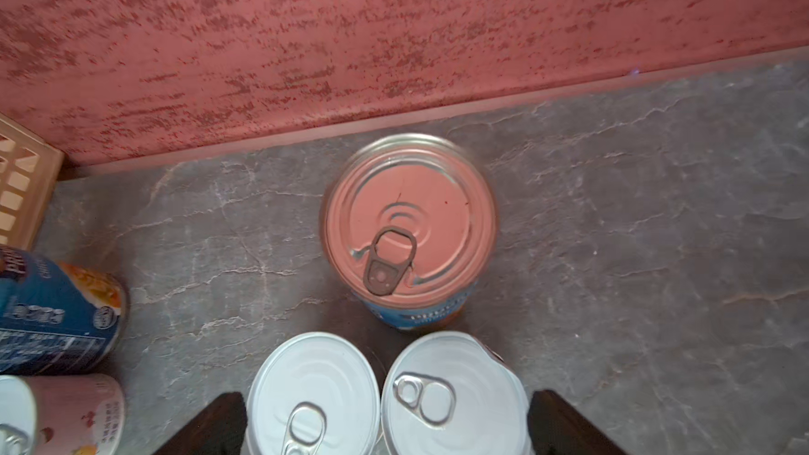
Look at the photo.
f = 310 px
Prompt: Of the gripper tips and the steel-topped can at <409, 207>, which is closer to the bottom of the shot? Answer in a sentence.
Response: The gripper tips are nearer the bottom of the shot than the steel-topped can at <409, 207>.

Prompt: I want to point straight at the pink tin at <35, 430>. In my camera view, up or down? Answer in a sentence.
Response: In this camera frame, the fingers aim at the pink tin at <35, 430> once they move down.

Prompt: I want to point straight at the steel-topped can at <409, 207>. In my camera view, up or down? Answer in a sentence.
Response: In this camera frame, the fingers aim at the steel-topped can at <409, 207> once they move up.

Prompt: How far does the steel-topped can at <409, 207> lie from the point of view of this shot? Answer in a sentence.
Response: Along the camera's viewing axis, the steel-topped can at <409, 207> is 15.2 cm out.

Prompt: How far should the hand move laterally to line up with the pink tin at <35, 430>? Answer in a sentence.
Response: The lateral shift required before the jaws line up with the pink tin at <35, 430> is 20.9 cm to the left.

